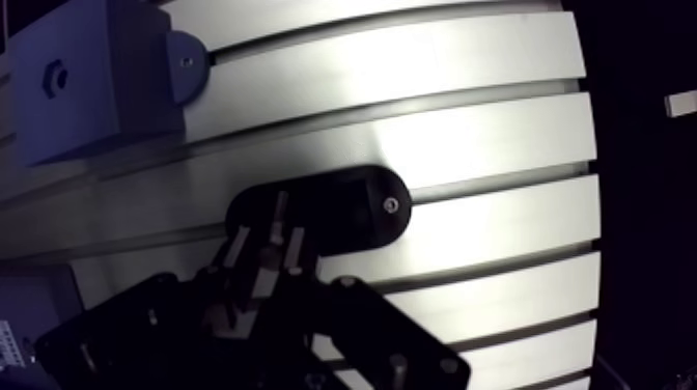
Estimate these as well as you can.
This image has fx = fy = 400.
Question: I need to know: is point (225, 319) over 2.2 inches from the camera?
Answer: yes

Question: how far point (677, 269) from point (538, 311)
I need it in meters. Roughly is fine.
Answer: 1.48 meters

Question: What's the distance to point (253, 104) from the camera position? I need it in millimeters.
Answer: 213 millimeters

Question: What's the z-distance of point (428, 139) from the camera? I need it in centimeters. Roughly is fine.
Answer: 21 centimeters

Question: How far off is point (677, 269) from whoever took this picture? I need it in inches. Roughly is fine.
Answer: 44 inches

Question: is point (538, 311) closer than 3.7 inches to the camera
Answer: no

